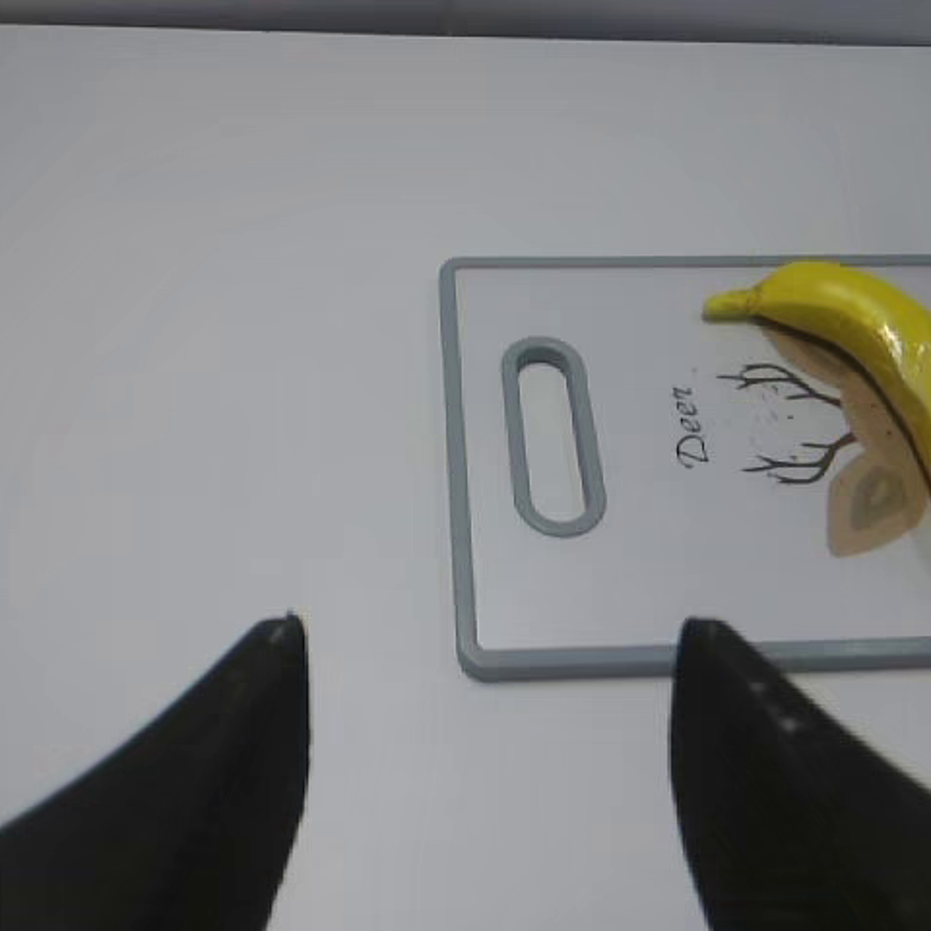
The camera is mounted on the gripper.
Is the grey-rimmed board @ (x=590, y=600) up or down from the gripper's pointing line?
Down.
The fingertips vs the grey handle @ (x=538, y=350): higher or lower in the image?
Lower.
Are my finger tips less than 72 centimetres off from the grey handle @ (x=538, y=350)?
Yes.
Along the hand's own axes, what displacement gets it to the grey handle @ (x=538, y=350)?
Right by 2.8 centimetres, down by 5.1 centimetres, forward by 35.4 centimetres.
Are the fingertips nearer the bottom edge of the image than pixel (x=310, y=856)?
No.
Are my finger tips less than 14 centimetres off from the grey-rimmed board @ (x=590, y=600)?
No.
